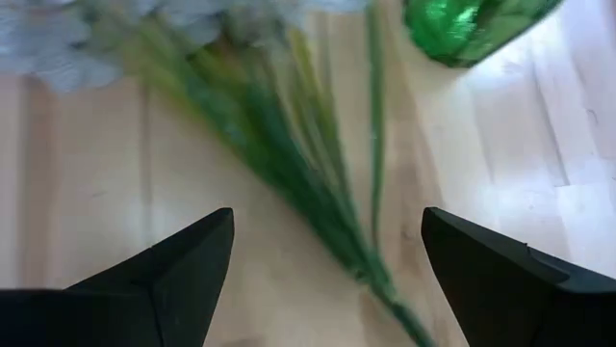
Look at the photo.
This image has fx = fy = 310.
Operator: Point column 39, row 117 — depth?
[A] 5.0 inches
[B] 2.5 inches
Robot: A
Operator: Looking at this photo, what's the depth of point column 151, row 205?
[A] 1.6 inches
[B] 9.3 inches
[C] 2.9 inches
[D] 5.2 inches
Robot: D
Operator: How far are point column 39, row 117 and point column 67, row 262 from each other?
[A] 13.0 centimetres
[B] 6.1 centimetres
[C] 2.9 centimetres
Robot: B
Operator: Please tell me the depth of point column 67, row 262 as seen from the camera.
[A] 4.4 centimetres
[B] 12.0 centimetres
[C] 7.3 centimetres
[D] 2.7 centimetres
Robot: B
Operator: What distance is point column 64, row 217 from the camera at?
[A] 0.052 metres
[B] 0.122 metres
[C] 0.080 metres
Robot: B
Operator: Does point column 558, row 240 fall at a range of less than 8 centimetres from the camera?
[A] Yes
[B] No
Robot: B
